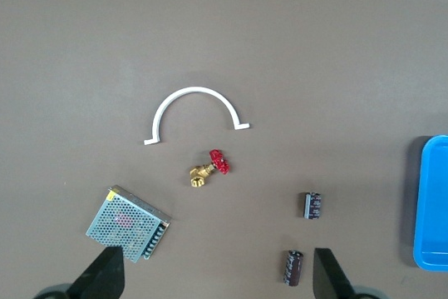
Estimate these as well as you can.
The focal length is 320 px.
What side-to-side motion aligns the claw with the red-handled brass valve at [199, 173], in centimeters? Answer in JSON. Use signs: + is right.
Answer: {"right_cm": -6.3}
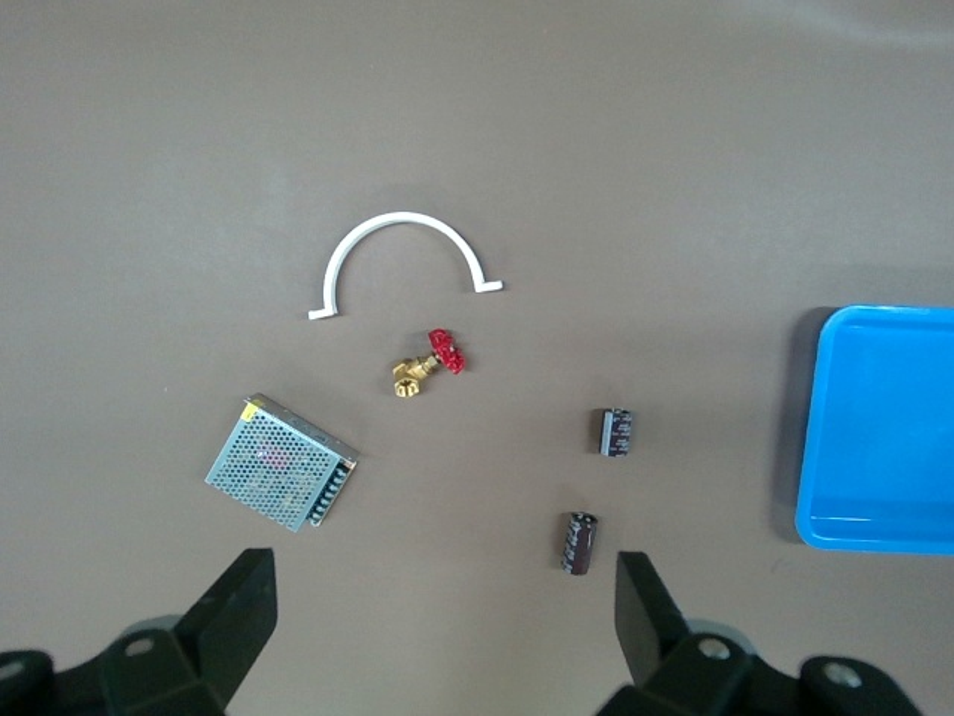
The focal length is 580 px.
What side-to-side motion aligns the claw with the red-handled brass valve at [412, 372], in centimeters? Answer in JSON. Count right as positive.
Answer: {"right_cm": -6.1}
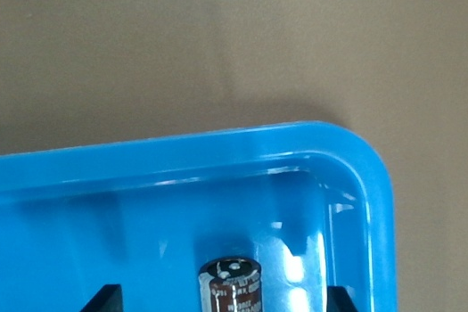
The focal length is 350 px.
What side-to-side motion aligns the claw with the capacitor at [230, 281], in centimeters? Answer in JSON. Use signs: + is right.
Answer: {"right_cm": 0.3}
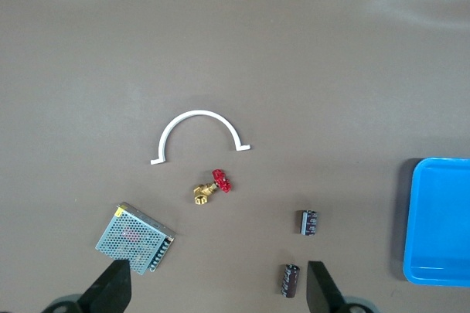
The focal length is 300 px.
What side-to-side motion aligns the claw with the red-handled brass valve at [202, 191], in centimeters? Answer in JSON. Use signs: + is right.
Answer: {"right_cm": -5.9}
